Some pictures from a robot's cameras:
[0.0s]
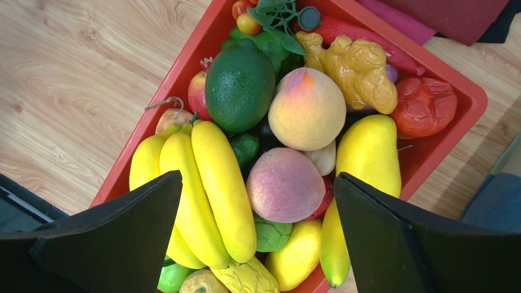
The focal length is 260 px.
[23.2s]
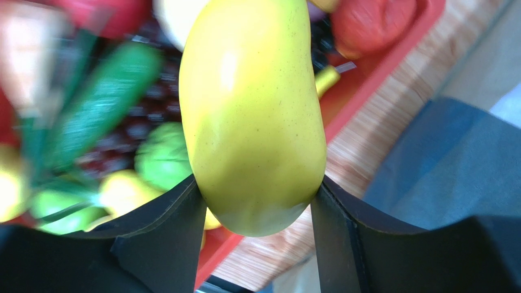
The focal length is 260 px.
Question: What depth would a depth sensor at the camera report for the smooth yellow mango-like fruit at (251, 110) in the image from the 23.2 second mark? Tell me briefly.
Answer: About 0.092 meters.

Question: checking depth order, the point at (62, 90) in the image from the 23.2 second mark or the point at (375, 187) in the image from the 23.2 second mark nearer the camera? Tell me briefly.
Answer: The point at (62, 90) in the image from the 23.2 second mark is the nearer one.

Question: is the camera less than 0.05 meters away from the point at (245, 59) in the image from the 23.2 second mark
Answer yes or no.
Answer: no

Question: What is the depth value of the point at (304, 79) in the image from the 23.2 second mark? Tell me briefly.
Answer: It's 0.097 meters away.

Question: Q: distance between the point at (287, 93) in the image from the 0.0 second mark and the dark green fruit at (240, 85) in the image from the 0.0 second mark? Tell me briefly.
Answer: About 0.043 meters, straight-line.

